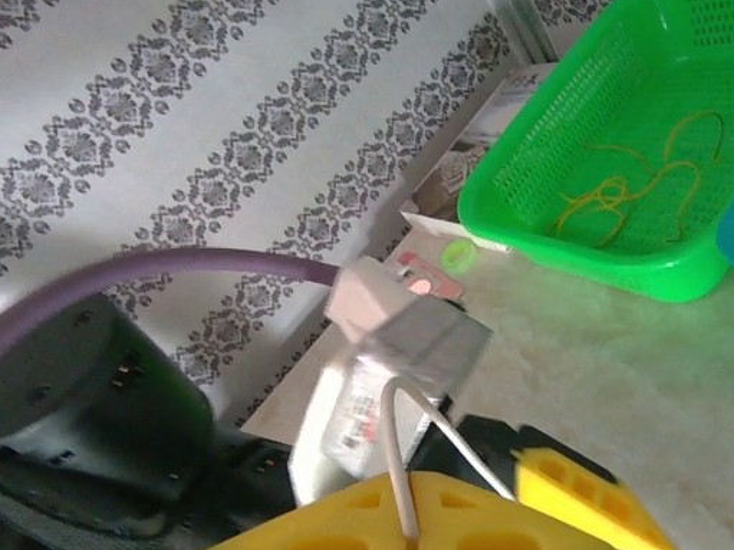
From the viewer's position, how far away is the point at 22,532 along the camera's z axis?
20.7 cm

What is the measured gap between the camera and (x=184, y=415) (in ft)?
0.617

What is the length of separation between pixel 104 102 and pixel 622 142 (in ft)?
1.799

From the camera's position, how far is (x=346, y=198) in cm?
77.6

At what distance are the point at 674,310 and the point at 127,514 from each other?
1.386ft

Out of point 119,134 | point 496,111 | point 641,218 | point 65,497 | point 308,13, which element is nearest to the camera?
point 65,497

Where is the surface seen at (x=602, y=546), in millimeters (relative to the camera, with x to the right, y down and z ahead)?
(28, 33, 65)

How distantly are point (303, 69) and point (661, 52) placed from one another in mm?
416

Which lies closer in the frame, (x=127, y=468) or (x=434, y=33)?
(x=127, y=468)

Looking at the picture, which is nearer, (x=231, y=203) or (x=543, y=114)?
(x=543, y=114)

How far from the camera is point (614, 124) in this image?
610 mm

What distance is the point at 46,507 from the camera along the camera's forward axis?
0.173m

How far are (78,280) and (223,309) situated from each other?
560 millimetres

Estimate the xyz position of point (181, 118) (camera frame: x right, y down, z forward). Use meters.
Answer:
(-0.206, -0.175, 0.647)

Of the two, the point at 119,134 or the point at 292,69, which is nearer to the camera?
the point at 119,134

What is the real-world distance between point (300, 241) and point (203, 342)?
180 mm

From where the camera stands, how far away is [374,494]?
81mm

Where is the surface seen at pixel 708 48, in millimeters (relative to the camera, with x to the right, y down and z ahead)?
(370, -246, 590)

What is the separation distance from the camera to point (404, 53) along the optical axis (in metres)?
0.757

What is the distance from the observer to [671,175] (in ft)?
1.721

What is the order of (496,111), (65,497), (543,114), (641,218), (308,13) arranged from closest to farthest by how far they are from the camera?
(65,497) < (641,218) < (543,114) < (308,13) < (496,111)

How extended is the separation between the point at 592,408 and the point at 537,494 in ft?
0.902

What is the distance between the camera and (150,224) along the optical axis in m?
0.663
